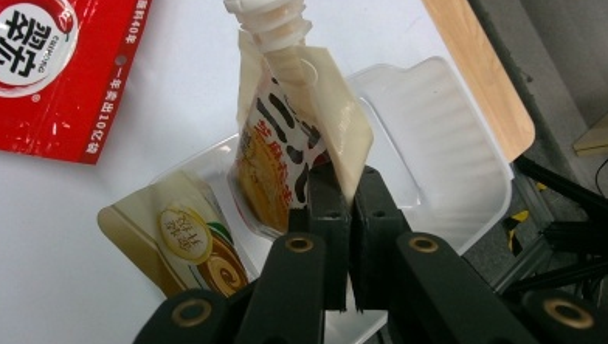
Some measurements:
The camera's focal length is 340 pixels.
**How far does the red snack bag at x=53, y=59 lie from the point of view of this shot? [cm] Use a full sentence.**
The red snack bag at x=53, y=59 is at a depth of 23.6cm.

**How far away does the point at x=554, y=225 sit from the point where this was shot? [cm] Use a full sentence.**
The image puts the point at x=554, y=225 at a depth of 117.1cm.

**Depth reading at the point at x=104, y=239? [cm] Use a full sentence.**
The distance from the camera to the point at x=104, y=239 is 23.9cm.

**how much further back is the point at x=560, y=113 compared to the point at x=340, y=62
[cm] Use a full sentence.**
Compared with the point at x=340, y=62, the point at x=560, y=113 is farther from the lens by 97.9cm.

